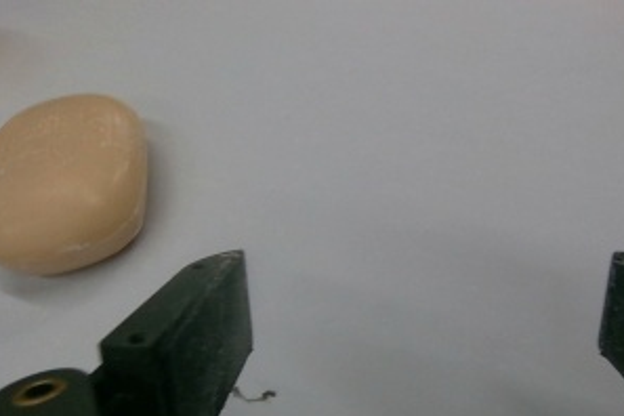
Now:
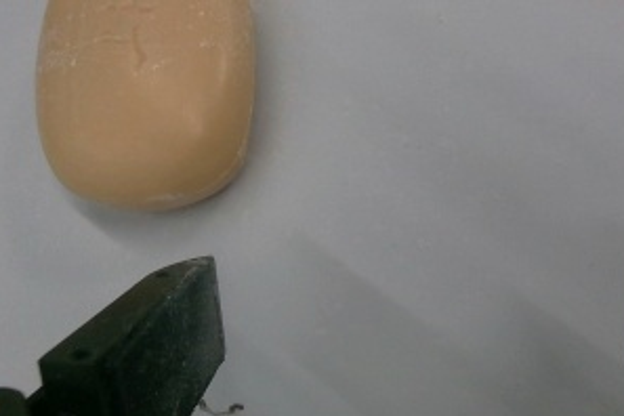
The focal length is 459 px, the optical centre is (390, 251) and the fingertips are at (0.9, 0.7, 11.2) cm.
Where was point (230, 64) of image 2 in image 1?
[124, 154]
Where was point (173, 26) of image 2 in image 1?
[80, 138]
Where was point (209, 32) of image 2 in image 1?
[107, 137]
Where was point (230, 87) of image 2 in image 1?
[124, 168]
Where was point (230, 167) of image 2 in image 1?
[128, 220]
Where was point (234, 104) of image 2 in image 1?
[128, 178]
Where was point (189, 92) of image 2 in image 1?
[92, 173]
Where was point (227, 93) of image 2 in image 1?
[122, 171]
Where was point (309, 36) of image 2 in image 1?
[194, 146]
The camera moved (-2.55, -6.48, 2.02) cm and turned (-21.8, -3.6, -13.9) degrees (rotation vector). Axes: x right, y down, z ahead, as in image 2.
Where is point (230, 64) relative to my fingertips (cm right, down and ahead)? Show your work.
Match in image 1: (124, 154)
Lens distortion: small
Corrected for the turn = (124, 154) rotated by (21.8, 3.6, 13.9) degrees = (171, -120)
Parallax in y = -120 - 64 = -184 px
Pixels from centre = -120 - 251 = -371 px
Depth = (focal length * move down - pixels from centre * move ahead) / parallax = (459 * (-6.48) - (-371) * 2.02) / (-184) = (-2974.32 - (-749.42)) / (-184) = -2224.9 / (-184) = 12.1 cm
Right of the camera = (x - centre x) * depth / focal length = (230 - 390) * 12.1 / 459 = -4.2 cm
Down from the camera = (y - centre y) * depth / focal length = (64 - 251) * 12.1 / 459 = -4.9 cm
From the fingertips = (right, down, depth) - fingertips = (-4.2, -4.9, 12.1) - (0.9, 0.7, 11.2) = (-5.1, -5.6, 0.9) cm
Would closing now pinch that exact spot? no
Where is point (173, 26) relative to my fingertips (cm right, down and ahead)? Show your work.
Match in image 1: (80, 138)
Lens distortion: small
Corrected for the turn = (80, 138) rotated by (21.8, 3.6, 13.9) degrees = (122, -155)
Parallax in y = -155 - 26 = -181 px
Pixels from centre = -155 - 251 = -406 px
Depth = (focal length * move down - pixels from centre * move ahead) / parallax = (459 * (-6.48) - (-406) * 2.02) / (-181) = (-2974.32 - (-820.12)) / (-181) = -2154.2 / (-181) = 11.9 cm
Right of the camera = (x - centre x) * depth / focal length = (173 - 390) * 11.9 / 459 = -5.6 cm
Down from the camera = (y - centre y) * depth / focal length = (26 - 251) * 11.9 / 459 = -5.8 cm
From the fingertips = (right, down, depth) - fingertips = (-5.6, -5.8, 11.9) - (0.9, 0.7, 11.2) = (-6.5, -6.5, 0.7) cm
Would closing now pinch that exact spot? no
